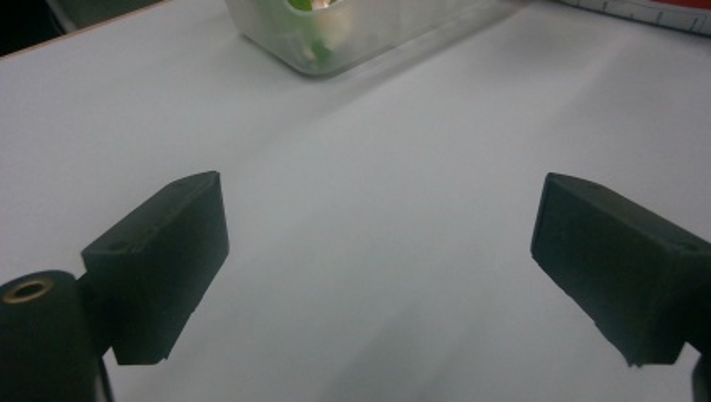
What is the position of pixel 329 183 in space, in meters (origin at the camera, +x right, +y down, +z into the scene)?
(-0.014, -0.010, 0.199)

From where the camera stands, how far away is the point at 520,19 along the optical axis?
1.046 feet

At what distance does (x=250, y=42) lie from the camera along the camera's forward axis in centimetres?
31.6

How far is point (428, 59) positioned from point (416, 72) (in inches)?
0.83

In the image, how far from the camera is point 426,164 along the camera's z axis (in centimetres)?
20.4

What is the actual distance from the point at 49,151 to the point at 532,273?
0.29m

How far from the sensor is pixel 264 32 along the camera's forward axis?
0.27 m

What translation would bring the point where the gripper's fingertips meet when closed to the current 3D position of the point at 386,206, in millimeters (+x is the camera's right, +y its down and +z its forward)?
(11, 7, 77)

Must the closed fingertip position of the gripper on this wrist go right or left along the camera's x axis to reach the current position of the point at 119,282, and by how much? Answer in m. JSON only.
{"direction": "left", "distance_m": 0.047}

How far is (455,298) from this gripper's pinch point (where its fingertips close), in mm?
72

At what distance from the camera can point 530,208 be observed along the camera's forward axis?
0.18 m

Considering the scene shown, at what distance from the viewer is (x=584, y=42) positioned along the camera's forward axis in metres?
0.29

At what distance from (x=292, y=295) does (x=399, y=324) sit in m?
0.05

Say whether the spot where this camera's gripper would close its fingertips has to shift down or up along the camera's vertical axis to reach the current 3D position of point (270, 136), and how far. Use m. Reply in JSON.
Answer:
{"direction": "up", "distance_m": 0.036}

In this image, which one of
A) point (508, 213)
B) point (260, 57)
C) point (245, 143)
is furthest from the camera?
point (260, 57)

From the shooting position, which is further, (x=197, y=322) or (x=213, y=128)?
(x=213, y=128)

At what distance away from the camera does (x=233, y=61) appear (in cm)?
29.5

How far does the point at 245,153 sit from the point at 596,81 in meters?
0.24

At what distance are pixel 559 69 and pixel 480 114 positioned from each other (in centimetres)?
8.5

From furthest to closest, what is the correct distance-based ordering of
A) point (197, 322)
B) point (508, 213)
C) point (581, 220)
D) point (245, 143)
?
point (245, 143)
point (508, 213)
point (197, 322)
point (581, 220)

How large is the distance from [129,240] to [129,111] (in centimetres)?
23.4

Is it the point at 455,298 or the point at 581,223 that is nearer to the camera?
the point at 581,223

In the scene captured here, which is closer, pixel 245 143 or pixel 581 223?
pixel 581 223

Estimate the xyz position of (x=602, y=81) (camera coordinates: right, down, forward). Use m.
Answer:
(0.172, -0.084, 0.251)

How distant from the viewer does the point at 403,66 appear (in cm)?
27.6

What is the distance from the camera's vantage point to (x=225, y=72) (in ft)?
0.93

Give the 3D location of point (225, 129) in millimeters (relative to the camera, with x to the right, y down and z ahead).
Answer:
(-84, -46, 235)
